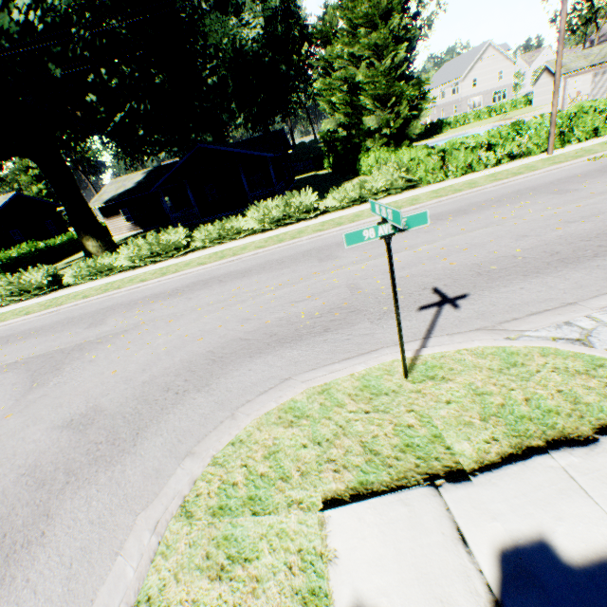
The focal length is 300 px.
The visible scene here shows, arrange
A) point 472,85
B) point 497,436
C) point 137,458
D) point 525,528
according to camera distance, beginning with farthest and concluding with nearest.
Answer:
1. point 472,85
2. point 137,458
3. point 497,436
4. point 525,528

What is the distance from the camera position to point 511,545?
8.10 feet

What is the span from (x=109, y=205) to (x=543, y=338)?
1513 inches

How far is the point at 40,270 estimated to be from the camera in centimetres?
1608

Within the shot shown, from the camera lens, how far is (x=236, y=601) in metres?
2.60

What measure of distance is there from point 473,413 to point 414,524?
1479 mm

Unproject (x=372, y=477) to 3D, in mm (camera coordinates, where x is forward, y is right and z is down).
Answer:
(3238, 734, 1857)

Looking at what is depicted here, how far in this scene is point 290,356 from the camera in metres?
5.70

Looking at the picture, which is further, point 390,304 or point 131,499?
point 390,304

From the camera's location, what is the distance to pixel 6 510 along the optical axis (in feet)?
13.8

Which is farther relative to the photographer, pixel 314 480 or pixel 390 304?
pixel 390 304

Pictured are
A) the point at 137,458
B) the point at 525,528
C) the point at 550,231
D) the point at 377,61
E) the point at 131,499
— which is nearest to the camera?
the point at 525,528

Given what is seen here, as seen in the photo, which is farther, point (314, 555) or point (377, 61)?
point (377, 61)

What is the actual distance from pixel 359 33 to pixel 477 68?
48.5m

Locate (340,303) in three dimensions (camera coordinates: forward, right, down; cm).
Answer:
(710, 85, -1)

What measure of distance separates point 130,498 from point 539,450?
15.6ft

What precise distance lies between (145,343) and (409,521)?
714 centimetres

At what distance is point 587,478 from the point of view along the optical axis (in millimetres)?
2742

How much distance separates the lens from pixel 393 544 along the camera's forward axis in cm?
267

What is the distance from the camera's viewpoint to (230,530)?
312 cm

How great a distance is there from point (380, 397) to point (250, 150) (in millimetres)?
25154

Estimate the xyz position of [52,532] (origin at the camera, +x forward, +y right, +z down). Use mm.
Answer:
(3715, -3071, 2804)

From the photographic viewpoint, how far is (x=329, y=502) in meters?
3.13
